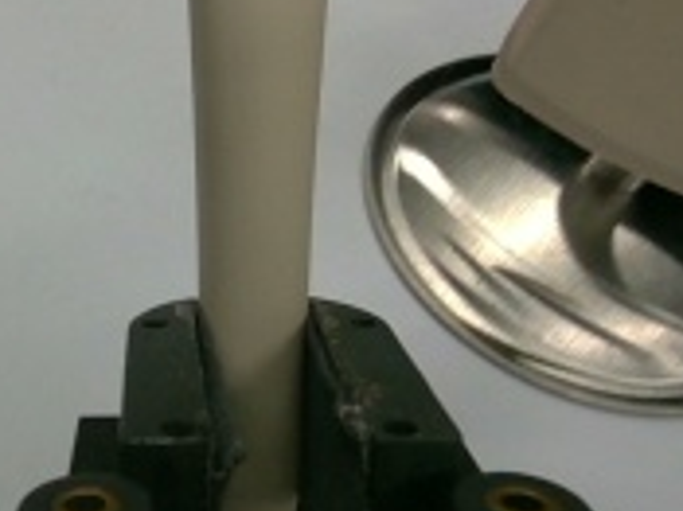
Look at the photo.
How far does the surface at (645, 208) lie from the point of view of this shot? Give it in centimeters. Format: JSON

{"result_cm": 29.8}

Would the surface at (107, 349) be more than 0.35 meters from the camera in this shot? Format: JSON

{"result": false}

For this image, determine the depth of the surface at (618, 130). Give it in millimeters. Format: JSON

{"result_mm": 205}

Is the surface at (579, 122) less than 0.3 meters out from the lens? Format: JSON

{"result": true}

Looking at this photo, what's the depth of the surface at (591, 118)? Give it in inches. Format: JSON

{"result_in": 8.1}

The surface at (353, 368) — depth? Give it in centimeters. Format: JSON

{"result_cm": 8.6}

